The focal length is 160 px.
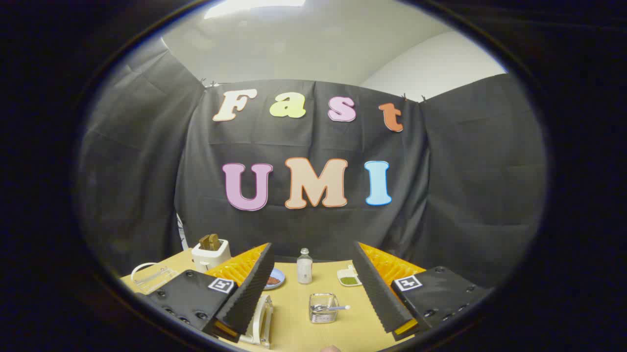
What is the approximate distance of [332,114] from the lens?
3.375 ft

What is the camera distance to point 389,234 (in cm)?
90.7

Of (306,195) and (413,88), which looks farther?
(413,88)

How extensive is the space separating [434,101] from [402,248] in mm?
1431

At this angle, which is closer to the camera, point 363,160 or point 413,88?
point 363,160

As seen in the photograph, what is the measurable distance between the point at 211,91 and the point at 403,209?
1.831m

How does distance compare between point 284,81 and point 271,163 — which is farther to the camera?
point 284,81

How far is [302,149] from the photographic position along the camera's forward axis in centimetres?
94.8

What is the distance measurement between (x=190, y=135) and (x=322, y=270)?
4.252 ft

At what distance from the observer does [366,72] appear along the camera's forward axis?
6.803ft

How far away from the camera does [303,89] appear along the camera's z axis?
1038mm

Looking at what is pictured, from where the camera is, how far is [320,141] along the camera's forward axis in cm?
98.1

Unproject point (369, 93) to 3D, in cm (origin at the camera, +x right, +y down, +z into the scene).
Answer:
(45.1, -87.4, 111.3)

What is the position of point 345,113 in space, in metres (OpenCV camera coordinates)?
(0.211, -0.568, 1.044)

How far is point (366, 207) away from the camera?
937 millimetres

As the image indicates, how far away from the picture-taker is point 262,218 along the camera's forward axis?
2.833 ft

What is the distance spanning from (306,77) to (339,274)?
2.986 meters
